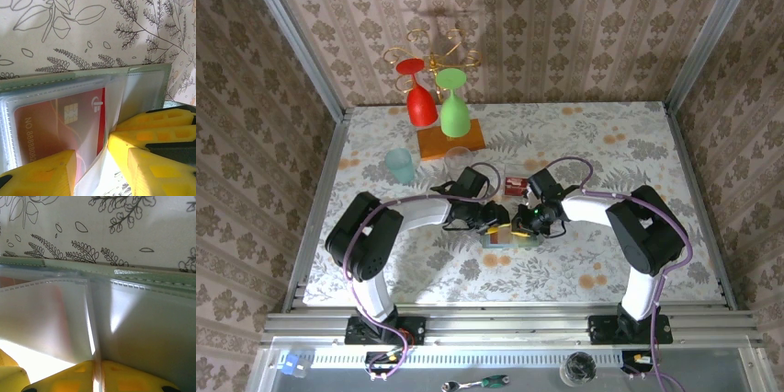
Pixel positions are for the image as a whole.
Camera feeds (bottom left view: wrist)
Input: Would you say the card holder seen at (175, 280) is left or right of the gripper?
Output: right
Input: which way in the cam pic up or down so the jaws face the card holder seen at (175, 280)
Output: up
